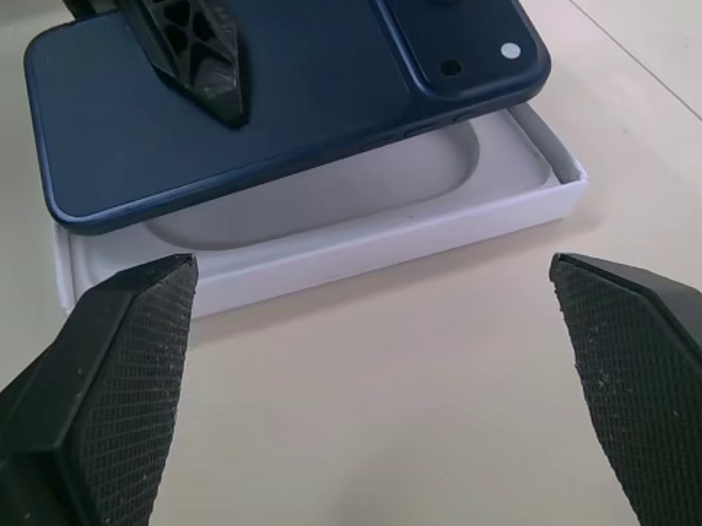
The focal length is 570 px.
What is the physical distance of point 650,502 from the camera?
7.6 centimetres

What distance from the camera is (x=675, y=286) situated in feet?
0.26

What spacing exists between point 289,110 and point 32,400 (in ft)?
0.40

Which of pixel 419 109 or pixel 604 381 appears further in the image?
pixel 419 109

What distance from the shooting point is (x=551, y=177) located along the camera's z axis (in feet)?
0.73

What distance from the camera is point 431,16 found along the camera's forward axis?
17.9 centimetres

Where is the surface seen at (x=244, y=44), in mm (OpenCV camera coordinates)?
(-32, -66, 169)

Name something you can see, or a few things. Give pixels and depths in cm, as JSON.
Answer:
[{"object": "white box", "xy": [347, 232], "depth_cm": 19.8}]

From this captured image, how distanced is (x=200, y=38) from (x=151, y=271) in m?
0.10

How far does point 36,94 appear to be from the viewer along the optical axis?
0.542 feet

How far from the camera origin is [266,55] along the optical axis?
0.17 meters

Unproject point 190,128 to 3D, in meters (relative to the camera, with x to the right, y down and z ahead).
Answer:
(-0.046, -0.039, 0.161)

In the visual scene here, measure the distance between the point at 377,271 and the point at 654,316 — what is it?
0.14 m

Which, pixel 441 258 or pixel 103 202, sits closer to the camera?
pixel 103 202

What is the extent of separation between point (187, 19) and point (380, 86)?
0.200ft

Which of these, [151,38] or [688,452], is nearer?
[688,452]

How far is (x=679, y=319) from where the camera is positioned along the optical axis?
72 millimetres

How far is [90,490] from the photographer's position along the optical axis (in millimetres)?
60
